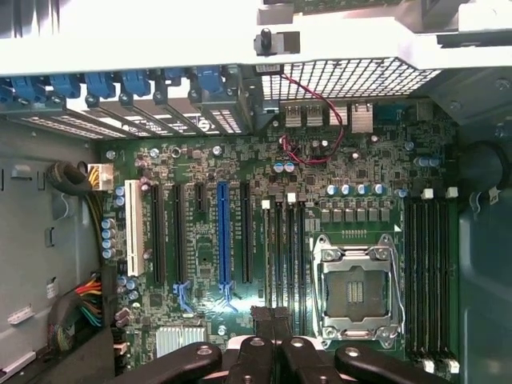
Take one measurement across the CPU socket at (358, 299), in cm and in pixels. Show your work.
Physical size ≈ 8.4 cm
Endpoints: (358, 246), (358, 339)
Size in pixels = 339 - 246 = 93 px
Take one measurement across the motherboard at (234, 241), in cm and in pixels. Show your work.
Physical size ≈ 32.0 cm
Endpoints: (103, 244), (456, 238)
Size in pixels = √((456 - 103)² + (244 - 238)²) = 353 px
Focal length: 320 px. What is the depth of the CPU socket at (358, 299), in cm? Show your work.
Depth = focal length × physical size / size in pixels = 320 × 8.4 / 93 = 28.9 cm
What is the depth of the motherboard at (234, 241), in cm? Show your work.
Depth = focal length × physical size / size in pixels = 320 × 32.0 / 353 = 29.0 cm
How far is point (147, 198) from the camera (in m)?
0.295
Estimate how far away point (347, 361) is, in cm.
8.6
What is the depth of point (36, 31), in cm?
31.4
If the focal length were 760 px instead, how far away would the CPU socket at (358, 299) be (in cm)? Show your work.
Depth = focal length × physical size / size in pixels = 760 × 8.4 / 93 = 68.6 cm
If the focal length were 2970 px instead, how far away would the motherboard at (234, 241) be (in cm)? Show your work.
Depth = focal length × physical size / size in pixels = 2970 × 32.0 / 353 = 269.2 cm
